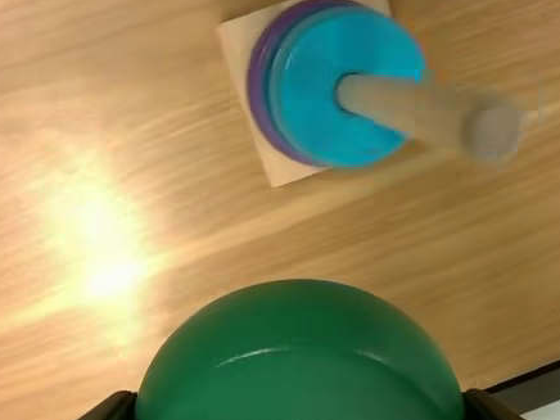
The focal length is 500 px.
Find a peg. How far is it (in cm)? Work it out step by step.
Position in the image: (414, 111)
Opposite edges: (420, 141), (437, 82)
Apparent size = sqrt((437 - 420)**2 + (141 - 82)**2) = 61 px
Real size ~ 1.5 cm
Distance from the camera = focal length * real size / apparent size = 500 * 1.5 / 61 = 12.3 cm
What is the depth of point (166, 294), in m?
0.302
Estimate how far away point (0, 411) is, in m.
0.313
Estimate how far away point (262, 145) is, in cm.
26.2
